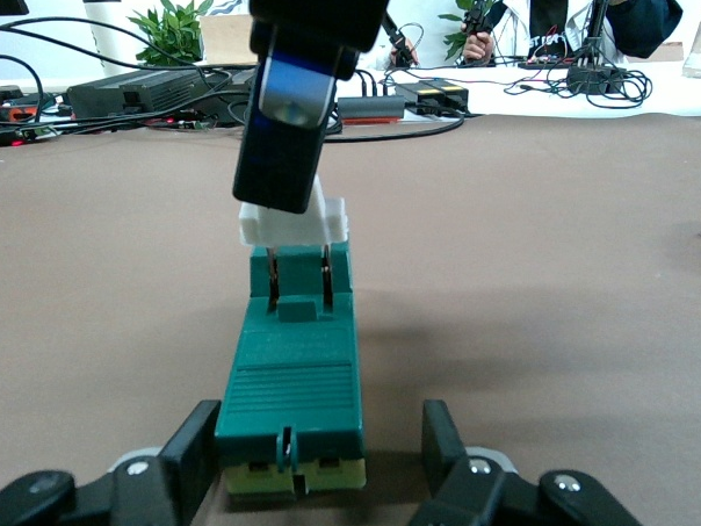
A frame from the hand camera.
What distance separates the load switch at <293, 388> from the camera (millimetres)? It's roughly 145 mm from the lens.
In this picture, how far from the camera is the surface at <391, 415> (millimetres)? About 170 mm from the camera.
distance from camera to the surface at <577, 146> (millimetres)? About 475 mm from the camera.
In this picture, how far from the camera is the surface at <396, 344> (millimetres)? 206 mm.
